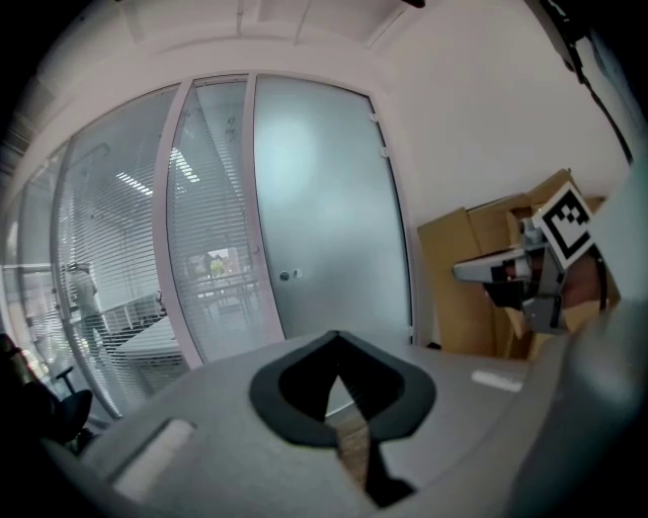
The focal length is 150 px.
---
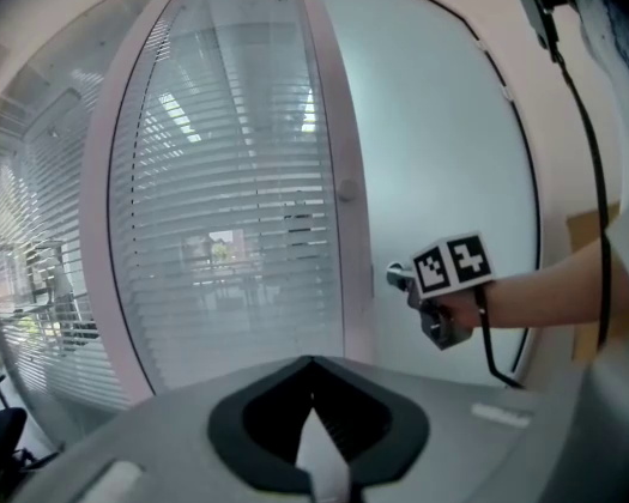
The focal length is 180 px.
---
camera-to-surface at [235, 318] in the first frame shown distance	57.6 centimeters
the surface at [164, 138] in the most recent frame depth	21.4 centimeters
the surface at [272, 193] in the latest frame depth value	25.6 centimeters
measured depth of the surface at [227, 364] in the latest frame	25.0 centimeters
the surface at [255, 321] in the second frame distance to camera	25.8 centimeters
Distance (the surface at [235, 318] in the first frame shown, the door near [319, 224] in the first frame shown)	57.9 centimeters
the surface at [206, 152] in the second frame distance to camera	23.3 centimeters
